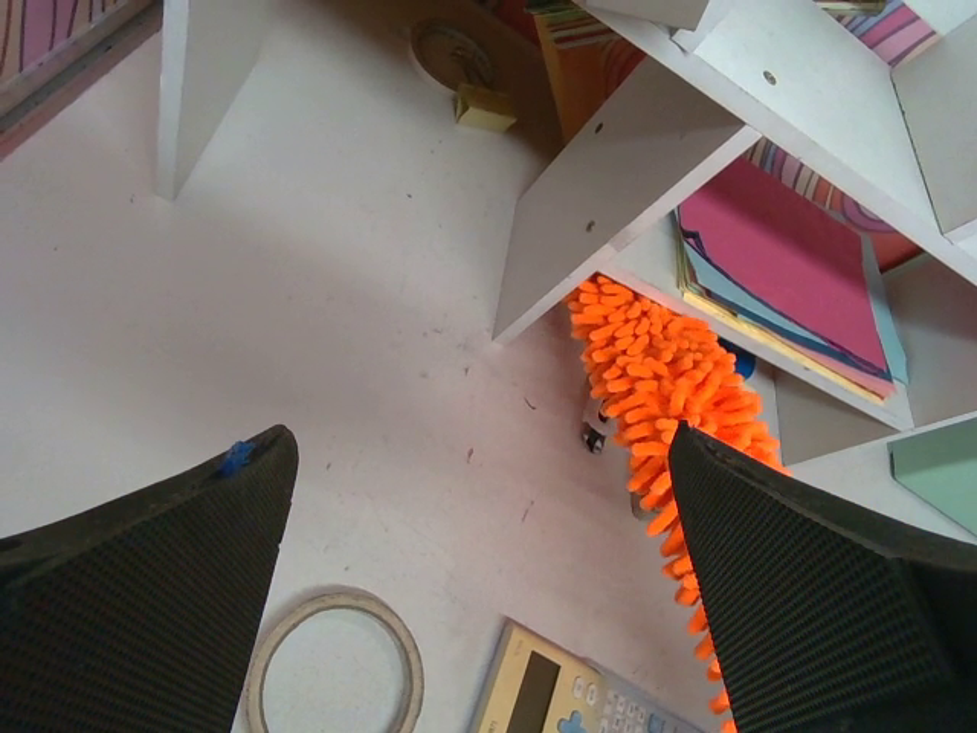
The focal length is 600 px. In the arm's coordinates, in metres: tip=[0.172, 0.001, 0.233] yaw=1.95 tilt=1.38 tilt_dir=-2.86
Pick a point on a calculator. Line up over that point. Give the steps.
Calculator: at (541, 687)
Going straight down, the gripper lands at: (285, 565)
Error right in the picture: about 0.154 m
Error up in the picture: about -0.059 m
Picture right, in the arm's axes = (cos(yaw), sin(yaw)) = (cos(1.95), sin(1.95)) = (-0.370, 0.929)
Picture up, in the arm's axes = (-sin(yaw), cos(yaw)) = (-0.929, -0.370)
Move = error right * picture right + error up * picture up = 0.154 * (-0.370, 0.929) + (-0.059) * (-0.929, -0.370) = (-0.002, 0.165) m
Target = tip + move = (0.172, 0.001) + (-0.002, 0.165) = (0.170, 0.166) m
Length of the move = sqrt((-0.002)^2 + 0.165^2) = 0.165 m
Lined up to begin with (within 0.02 m)? 0.165 >= 0.02, so no
